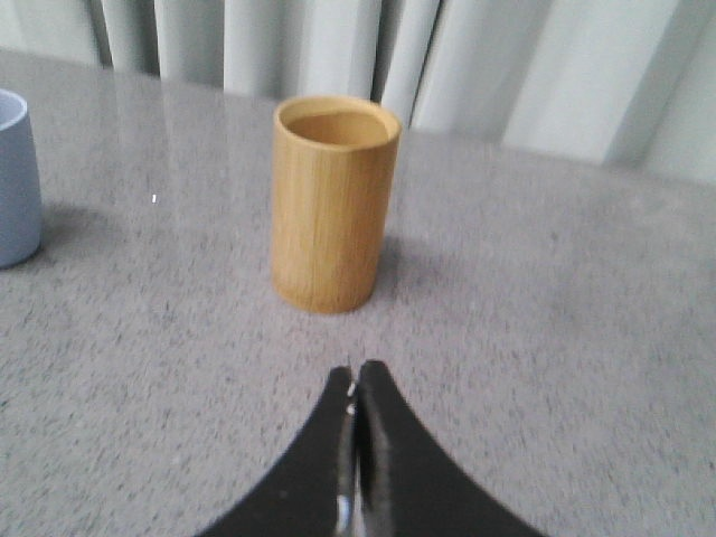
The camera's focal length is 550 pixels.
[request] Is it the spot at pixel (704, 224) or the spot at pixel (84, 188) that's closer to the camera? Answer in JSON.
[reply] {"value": "spot at pixel (84, 188)"}
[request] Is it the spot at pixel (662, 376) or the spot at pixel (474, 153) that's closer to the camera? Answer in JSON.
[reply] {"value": "spot at pixel (662, 376)"}
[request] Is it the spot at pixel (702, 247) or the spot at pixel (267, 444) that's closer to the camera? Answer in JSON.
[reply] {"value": "spot at pixel (267, 444)"}
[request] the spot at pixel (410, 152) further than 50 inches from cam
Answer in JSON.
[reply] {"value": false}
